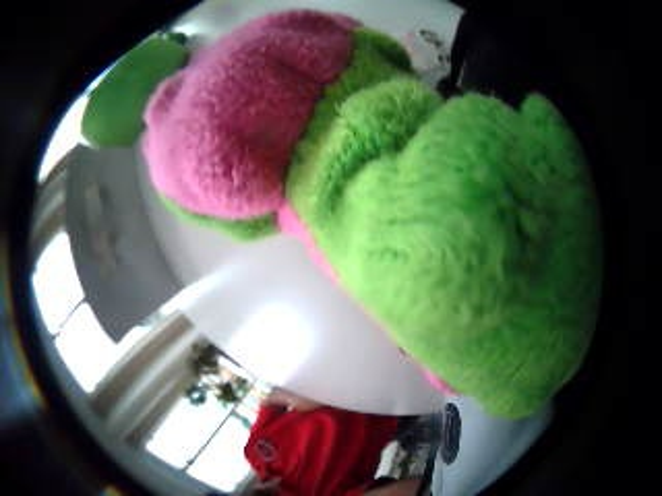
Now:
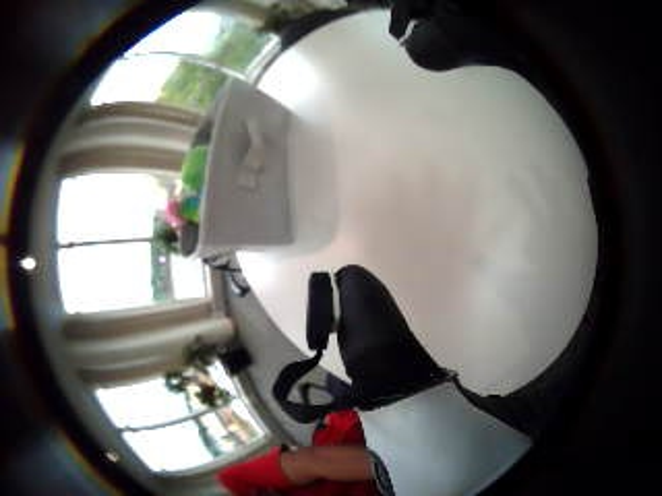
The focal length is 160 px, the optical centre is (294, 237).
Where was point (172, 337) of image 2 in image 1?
[171, 355]
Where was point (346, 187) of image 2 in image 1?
[189, 238]
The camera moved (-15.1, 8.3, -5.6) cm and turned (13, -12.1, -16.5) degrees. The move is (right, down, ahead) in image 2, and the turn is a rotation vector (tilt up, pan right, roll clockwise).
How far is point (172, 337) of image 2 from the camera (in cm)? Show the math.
Same point in image 1: (171, 355)
Lens distortion: too large to triangulate
Depth by eye ~ 130.8 cm
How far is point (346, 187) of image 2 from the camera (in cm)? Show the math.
Same point in image 1: (189, 238)
Lens distortion: too large to triangulate
Depth by eye ~ 21.9 cm
